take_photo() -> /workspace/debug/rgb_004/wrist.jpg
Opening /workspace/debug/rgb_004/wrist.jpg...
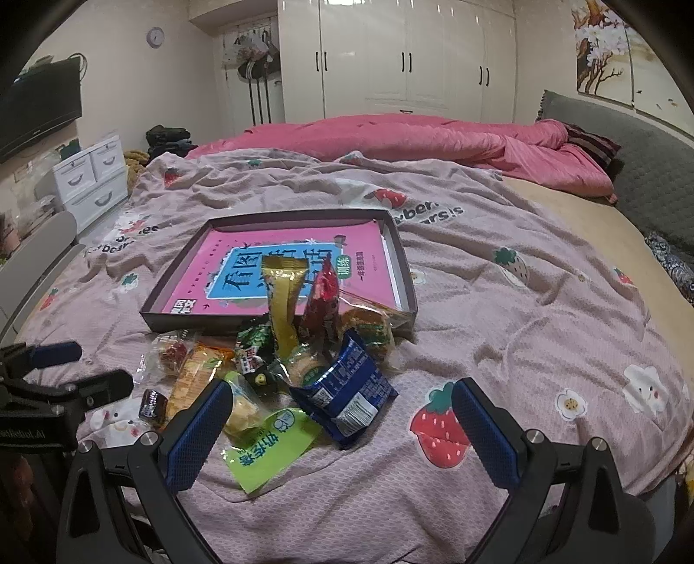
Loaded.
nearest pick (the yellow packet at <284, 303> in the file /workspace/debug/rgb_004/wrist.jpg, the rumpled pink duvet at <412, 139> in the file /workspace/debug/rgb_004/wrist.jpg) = the yellow packet
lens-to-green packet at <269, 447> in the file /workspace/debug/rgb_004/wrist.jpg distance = 0.175 metres
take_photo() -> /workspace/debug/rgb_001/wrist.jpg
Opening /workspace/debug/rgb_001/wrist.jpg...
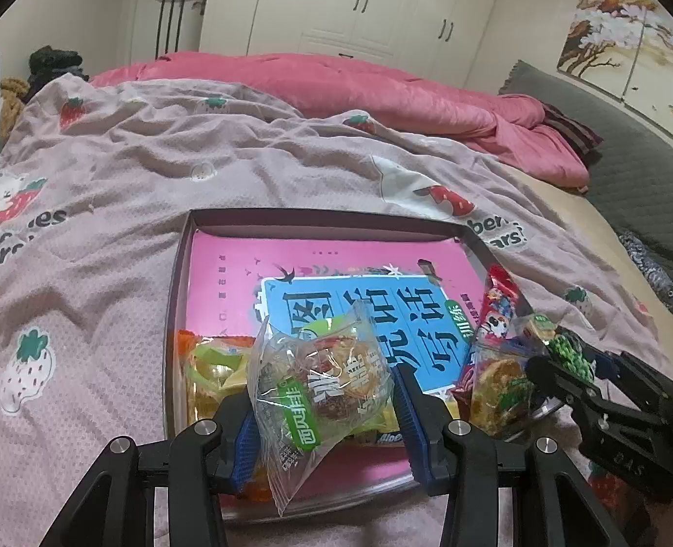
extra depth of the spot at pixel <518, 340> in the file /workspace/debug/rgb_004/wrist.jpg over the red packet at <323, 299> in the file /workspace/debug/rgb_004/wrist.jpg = 0.042 metres
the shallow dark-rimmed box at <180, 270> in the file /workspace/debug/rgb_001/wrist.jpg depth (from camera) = 0.192 metres
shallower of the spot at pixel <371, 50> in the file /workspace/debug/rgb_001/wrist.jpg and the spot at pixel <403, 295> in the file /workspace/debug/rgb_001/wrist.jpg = the spot at pixel <403, 295> in the file /workspace/debug/rgb_001/wrist.jpg
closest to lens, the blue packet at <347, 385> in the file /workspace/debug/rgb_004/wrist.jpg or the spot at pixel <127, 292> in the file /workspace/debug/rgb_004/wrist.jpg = the blue packet at <347, 385> in the file /workspace/debug/rgb_004/wrist.jpg
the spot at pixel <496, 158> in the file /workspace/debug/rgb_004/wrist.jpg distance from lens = 0.752 metres
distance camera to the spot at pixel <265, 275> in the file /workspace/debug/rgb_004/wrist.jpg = 0.206 metres
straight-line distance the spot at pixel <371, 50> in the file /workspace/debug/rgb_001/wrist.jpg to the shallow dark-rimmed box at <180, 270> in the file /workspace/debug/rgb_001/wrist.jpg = 2.674 metres
